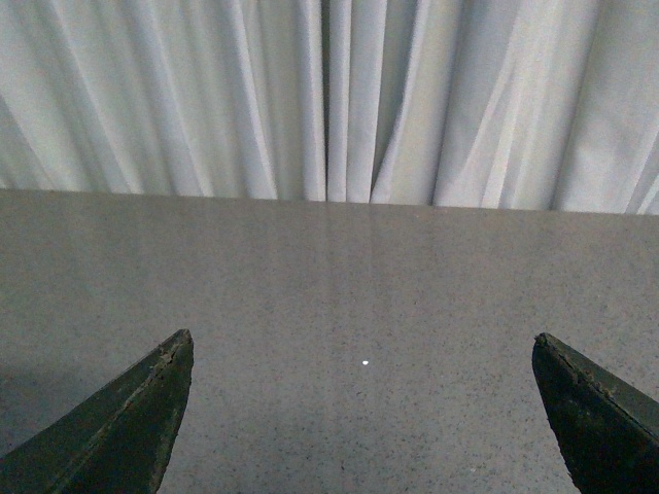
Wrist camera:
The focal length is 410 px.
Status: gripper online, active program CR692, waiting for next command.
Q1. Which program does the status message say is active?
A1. CR692

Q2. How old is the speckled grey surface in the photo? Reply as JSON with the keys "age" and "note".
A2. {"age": null, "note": "The photo can't show how old the surface is."}

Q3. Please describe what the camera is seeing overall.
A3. A speckled grey surface stretches out in front of the camera, with nothing set down on it apart from a few tiny pale specks. Pale, folded fabric hangs behind its far edge. Two dark, ridged gripper fingers reach in from the lower left and right.

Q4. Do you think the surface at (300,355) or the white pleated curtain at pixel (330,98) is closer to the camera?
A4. the surface at (300,355)

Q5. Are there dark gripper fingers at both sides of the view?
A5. Yes, on both sides.

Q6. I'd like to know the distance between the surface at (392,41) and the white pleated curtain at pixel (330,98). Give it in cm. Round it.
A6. about 12 centimetres

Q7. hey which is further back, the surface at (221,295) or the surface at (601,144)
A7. the surface at (601,144)

